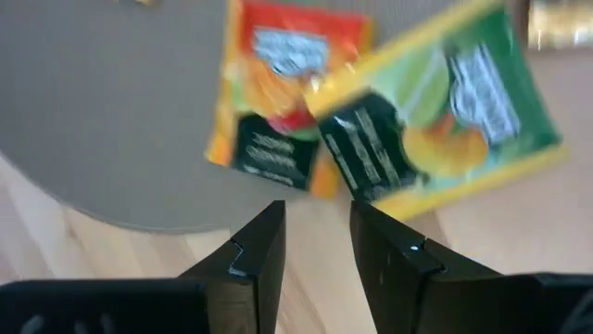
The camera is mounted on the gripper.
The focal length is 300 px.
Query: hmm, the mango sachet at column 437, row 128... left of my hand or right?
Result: Right.
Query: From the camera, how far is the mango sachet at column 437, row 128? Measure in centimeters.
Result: 11.1 cm.
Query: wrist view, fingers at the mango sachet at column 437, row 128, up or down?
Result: Up.
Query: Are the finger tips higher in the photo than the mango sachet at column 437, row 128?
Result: No.
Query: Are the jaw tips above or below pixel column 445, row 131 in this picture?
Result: Below.
